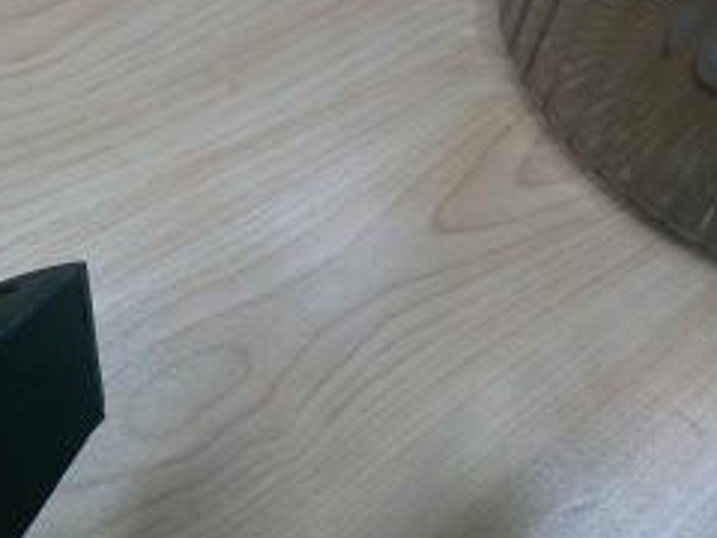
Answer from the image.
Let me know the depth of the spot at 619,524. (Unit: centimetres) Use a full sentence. Judging by eye, the spot at 619,524 is 12cm from the camera.
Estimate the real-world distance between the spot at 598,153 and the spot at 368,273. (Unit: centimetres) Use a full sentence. The distance of the spot at 598,153 from the spot at 368,273 is about 7cm.
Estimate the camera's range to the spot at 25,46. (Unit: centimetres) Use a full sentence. The distance from the camera to the spot at 25,46 is 16cm.
